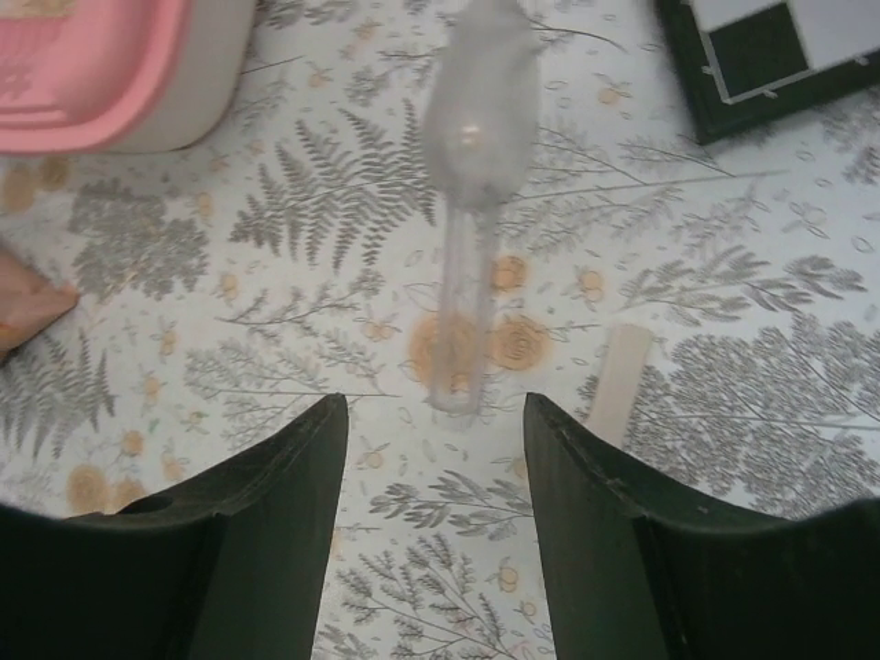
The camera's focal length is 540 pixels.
- Which do the jaws come closer to, the bag at (32, 303) or the scoop at (481, 116)?
= scoop
